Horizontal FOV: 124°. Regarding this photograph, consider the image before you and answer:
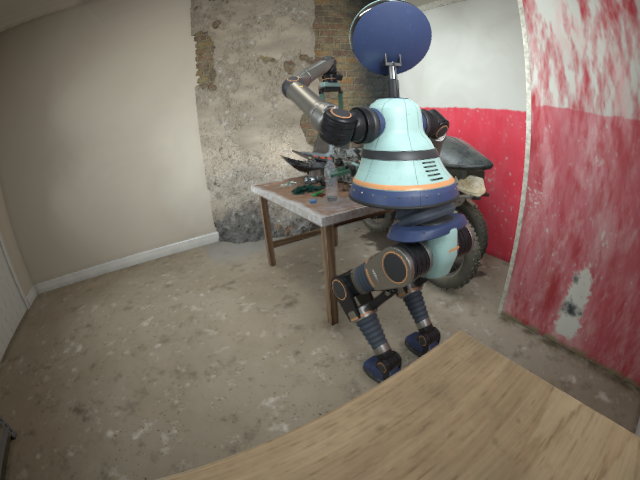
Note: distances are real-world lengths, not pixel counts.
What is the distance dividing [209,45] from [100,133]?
1.21 m

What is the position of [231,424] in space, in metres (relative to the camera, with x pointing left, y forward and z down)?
(0.347, 0.971, 0.723)

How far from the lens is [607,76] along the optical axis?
637mm

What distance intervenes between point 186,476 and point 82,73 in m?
2.88

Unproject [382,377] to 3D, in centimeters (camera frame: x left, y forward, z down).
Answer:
(-25.7, 111.0, 56.4)

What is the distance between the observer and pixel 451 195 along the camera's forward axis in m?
0.87

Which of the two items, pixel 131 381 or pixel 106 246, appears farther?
pixel 106 246

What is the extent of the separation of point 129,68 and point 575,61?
2975 mm

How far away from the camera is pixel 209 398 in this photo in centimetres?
109.1

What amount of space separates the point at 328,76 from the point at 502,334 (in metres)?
1.50

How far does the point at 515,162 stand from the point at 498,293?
35.89 inches

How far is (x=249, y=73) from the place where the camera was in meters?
2.26

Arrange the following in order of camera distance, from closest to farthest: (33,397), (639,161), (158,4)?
1. (639,161)
2. (33,397)
3. (158,4)

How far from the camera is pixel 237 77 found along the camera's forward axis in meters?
2.25

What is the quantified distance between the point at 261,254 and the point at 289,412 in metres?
1.55

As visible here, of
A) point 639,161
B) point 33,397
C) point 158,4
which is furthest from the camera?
point 158,4

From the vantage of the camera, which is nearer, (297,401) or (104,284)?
(297,401)

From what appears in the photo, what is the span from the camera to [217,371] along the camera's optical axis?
1.24m

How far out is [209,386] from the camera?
3.791 ft

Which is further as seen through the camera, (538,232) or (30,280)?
(30,280)

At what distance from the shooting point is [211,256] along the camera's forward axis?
2.46m

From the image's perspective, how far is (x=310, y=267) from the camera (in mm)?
2160

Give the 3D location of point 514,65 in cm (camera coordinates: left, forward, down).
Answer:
(-130.6, 144.8, -117.2)
